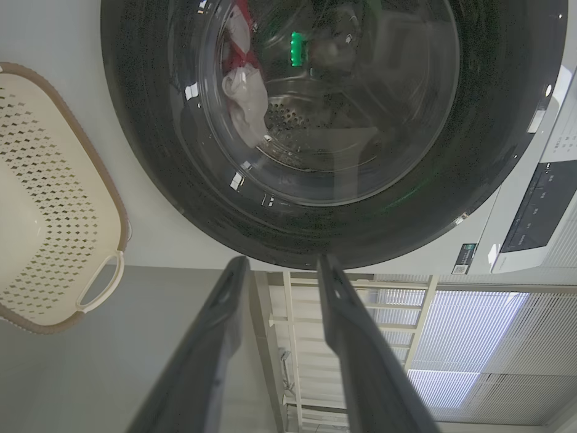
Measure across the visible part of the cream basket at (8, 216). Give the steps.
True size ≈ 27.8 cm
Opposite edges: (8, 63), (8, 320)
Size in the image = 320 - 63 = 257 px
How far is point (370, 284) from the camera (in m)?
1.778
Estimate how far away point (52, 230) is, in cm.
50.7
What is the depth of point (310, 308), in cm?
191.5
